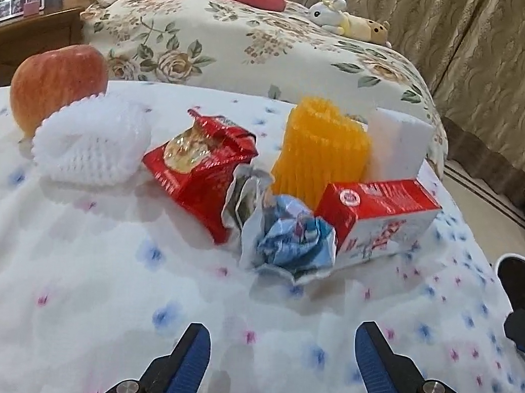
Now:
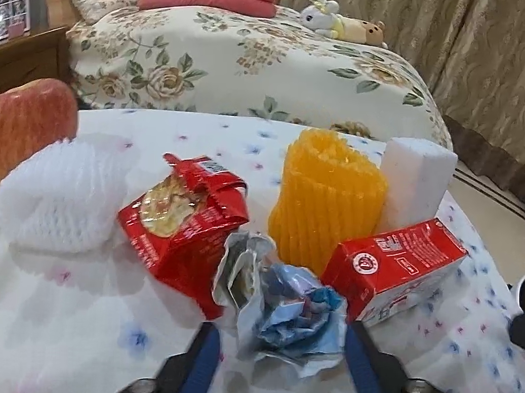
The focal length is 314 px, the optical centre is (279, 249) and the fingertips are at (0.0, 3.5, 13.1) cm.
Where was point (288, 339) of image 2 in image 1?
[283, 252]
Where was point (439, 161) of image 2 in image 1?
[416, 128]
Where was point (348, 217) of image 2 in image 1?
[338, 166]
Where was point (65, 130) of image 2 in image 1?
[98, 88]
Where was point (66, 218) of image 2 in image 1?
[99, 155]
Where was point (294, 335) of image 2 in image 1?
[289, 250]
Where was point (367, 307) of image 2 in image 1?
[350, 234]
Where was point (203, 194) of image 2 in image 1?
[220, 139]
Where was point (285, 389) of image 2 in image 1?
[279, 304]
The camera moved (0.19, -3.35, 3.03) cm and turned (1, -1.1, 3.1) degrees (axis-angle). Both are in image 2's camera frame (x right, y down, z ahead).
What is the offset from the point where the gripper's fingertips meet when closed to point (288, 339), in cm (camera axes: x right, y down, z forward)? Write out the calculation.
Match in image 1: (283, 252)
Lens distortion: small
With the camera's turn undone = (283, 252) rotated by (-1, 1.1, -3.1) degrees = (289, 257)
Parallax in y = 257 - 339 = -82 px
Pixels from centre = 257 - 249 = 8 px
Depth = (focal length * move down - pixels from centre * move ahead) / parallax = (314 * (-3.35) - 8 * 3.03) / (-82) = (-1051.9 - 24.24) / (-82) = -1076.14 / (-82) = 13.1 cm
Right of the camera ≈ 0.3 cm
Down from the camera ≈ 3.9 cm
Offset = (right, down, depth) - fingertips = (0.3, 3.9, 13.1) - (0.0, 3.5, 13.1) = (0.3, 0.4, 0.0) cm
Between the fingers? yes
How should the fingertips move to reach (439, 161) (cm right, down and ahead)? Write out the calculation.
Match in image 1: (416, 128)
Lens distortion: too large to triangulate
Estimated depth ≈ 15.5 cm
Right of the camera ≈ 9.0 cm
Down from the camera ≈ -4.9 cm
Offset = (right, down, depth) - fingertips = (9.0, -4.9, 15.5) - (0.0, 3.5, 13.1) = (9.0, -8.4, 2.4) cm
Between the fingers? no
